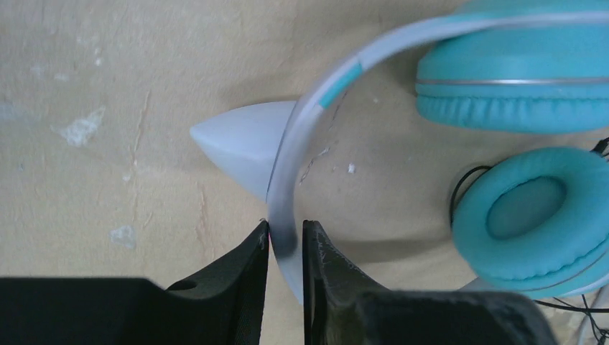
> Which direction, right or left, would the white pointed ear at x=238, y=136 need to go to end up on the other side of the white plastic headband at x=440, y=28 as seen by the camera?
right
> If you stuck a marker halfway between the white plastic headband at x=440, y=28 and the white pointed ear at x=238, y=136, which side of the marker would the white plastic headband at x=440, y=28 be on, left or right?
right
